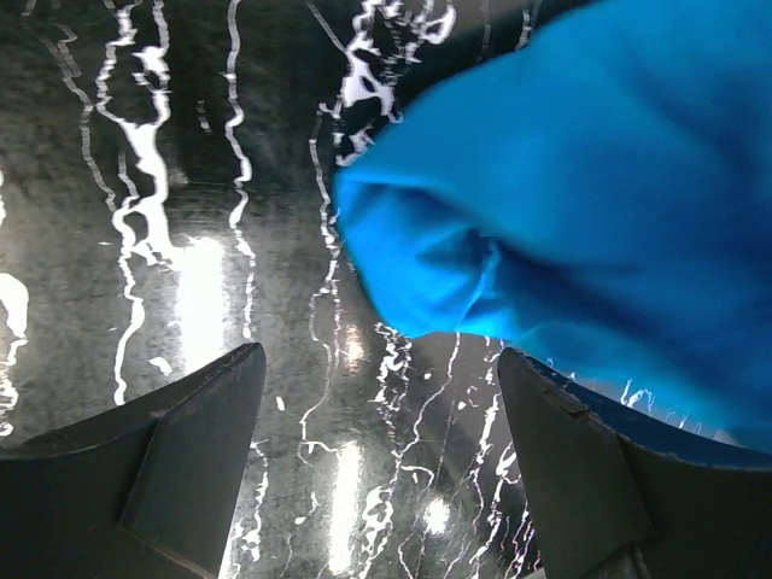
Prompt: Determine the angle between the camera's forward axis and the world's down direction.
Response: 38°

